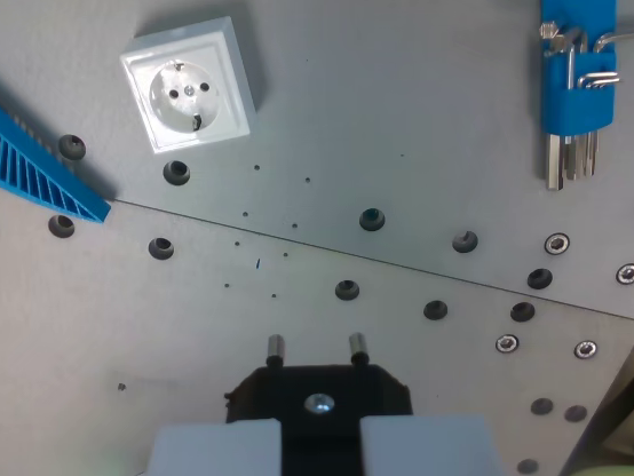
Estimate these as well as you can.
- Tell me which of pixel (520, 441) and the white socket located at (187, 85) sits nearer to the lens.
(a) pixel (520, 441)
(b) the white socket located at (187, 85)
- b
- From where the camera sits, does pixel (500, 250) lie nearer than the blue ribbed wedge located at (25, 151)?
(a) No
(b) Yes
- a
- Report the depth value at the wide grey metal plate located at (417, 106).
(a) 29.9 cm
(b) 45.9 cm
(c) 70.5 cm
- b
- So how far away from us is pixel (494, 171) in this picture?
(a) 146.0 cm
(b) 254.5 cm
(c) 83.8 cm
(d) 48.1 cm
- d
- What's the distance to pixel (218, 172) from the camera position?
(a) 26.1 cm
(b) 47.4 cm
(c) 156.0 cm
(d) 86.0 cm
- b
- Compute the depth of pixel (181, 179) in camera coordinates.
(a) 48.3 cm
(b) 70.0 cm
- a
